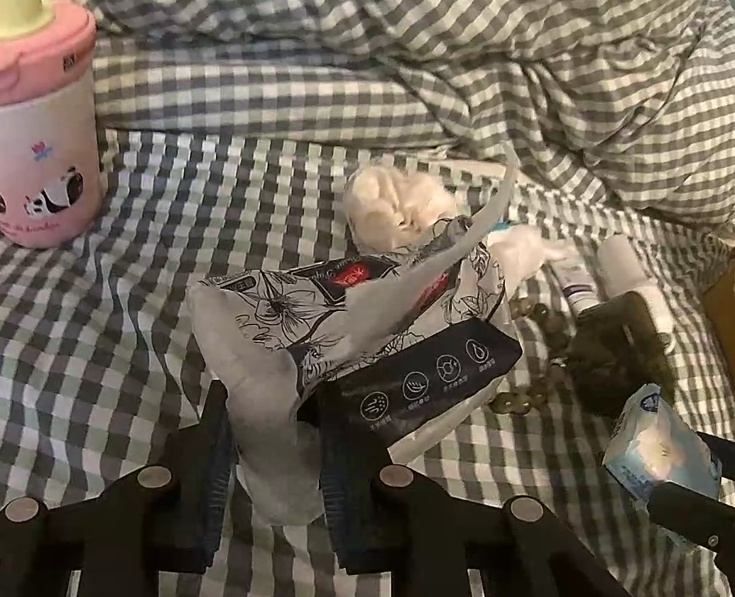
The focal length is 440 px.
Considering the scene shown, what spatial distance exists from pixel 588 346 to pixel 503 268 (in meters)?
0.072

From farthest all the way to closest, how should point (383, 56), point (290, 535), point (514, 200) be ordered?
point (514, 200)
point (383, 56)
point (290, 535)

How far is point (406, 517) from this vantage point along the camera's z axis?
0.237ft

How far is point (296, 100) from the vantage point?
0.923 feet

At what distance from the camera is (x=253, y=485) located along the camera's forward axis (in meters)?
0.121

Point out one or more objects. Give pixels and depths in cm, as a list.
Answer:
- checked sheet (4,365): 14.9 cm
- floral tissue pack (357,323): 13.1 cm
- pink bottle (25,116): 14.4 cm

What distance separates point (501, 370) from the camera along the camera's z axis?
0.536 ft

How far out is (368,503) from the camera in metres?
0.077

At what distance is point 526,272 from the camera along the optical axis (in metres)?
0.252

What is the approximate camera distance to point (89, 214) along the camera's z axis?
8.83 inches

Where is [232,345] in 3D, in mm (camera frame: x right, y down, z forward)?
(-38, 13, 118)

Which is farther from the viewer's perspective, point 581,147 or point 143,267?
point 581,147

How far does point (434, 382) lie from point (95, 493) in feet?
0.458

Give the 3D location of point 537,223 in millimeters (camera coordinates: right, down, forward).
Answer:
(137, -57, 328)

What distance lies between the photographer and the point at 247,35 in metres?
0.245

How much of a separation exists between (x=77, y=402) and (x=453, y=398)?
15.3cm

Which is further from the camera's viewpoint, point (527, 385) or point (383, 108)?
point (383, 108)

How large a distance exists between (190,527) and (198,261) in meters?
0.184
